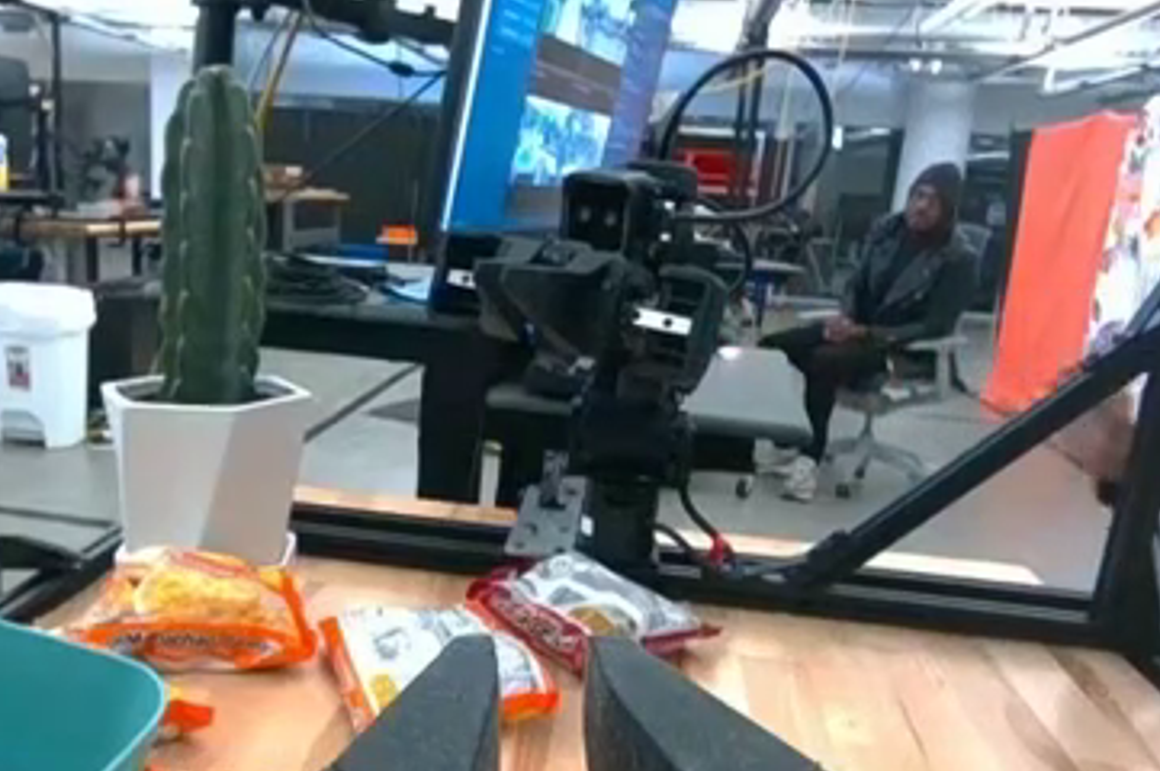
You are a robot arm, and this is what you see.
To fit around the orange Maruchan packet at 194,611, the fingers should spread 72 mm.
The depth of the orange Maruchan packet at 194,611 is 600 mm.
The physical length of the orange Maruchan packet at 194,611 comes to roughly 127 mm.
